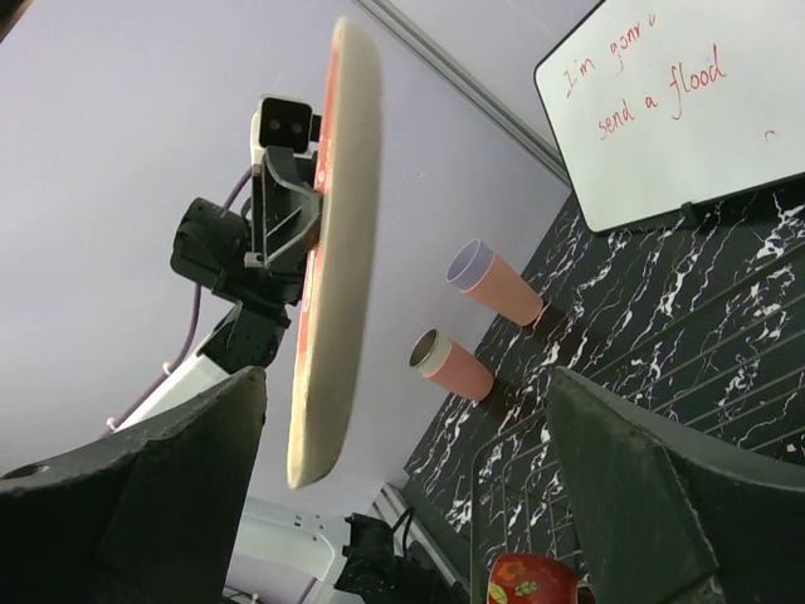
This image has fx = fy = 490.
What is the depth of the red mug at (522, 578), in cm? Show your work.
Real span ≈ 7.3 cm
Opposite edges: (489, 578), (579, 578)
Span in pixels = 579 - 489 = 90 px
Depth = focal length · real span / span in pixels = 490 · 7.3 / 90 = 39.7 cm
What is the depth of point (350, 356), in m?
0.147
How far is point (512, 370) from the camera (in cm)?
80.6
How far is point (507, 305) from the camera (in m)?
0.824
